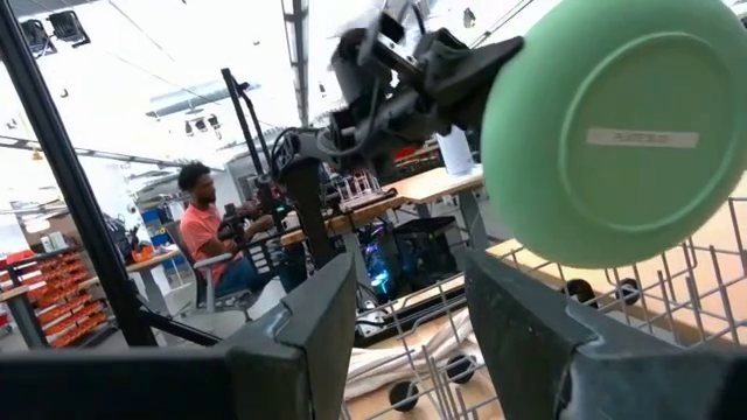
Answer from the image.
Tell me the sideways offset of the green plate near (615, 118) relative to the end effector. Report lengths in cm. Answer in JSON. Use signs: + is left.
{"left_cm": -16.7}
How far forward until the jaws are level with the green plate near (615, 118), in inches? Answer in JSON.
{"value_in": 7.4}
